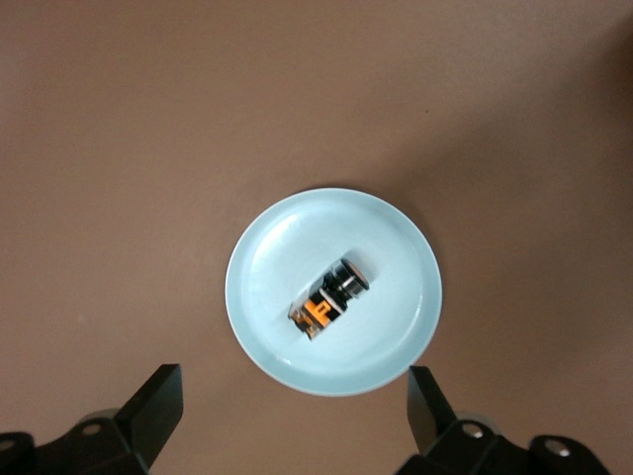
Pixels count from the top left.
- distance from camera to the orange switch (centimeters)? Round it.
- 31 centimeters
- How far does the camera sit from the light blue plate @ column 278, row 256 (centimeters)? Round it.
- 34 centimeters
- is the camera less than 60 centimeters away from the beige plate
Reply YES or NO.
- This image doesn't seem to have a beige plate in it.
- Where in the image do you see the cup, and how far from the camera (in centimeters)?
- I can't see the cup here.
